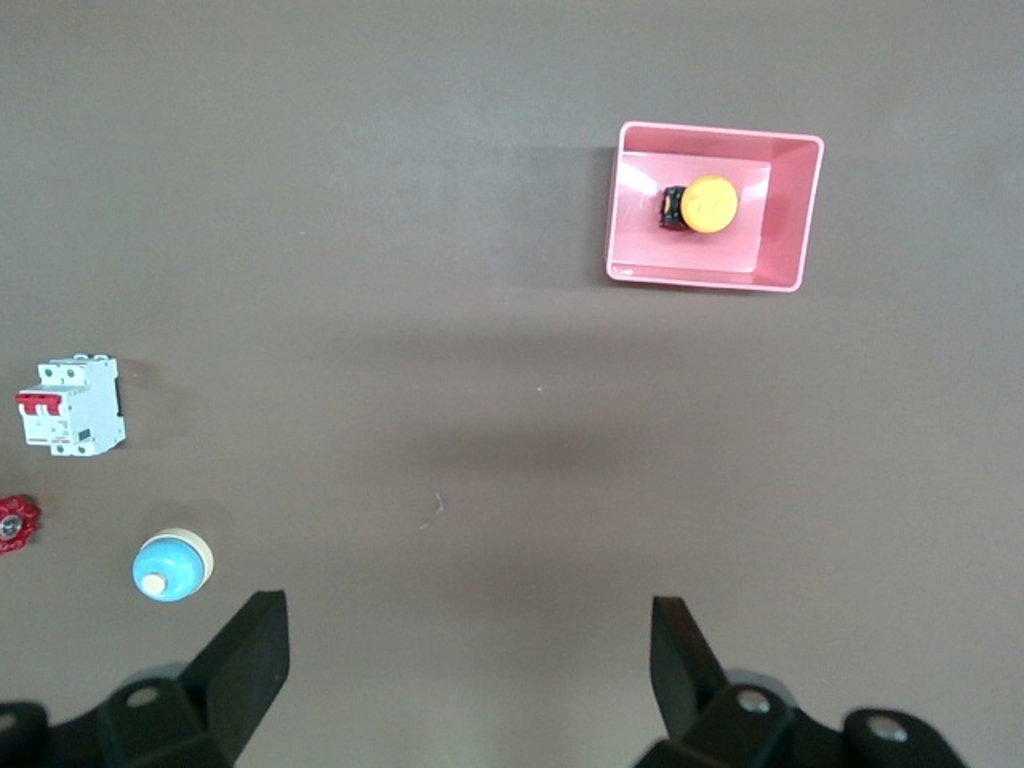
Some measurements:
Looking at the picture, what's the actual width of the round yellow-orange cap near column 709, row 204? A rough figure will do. About 4 cm
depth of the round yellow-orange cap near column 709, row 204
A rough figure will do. About 43 cm
